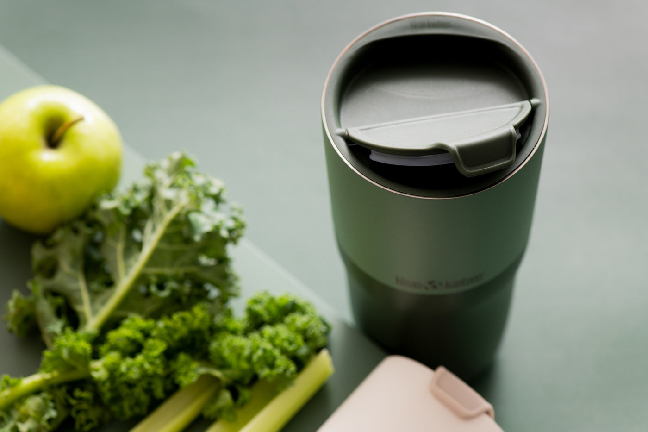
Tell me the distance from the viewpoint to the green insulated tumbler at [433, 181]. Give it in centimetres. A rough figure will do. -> 40
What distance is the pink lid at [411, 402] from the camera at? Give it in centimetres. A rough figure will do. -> 45
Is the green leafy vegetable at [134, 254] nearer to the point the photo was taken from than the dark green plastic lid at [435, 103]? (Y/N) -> N.
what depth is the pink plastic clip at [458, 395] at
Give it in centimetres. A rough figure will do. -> 45
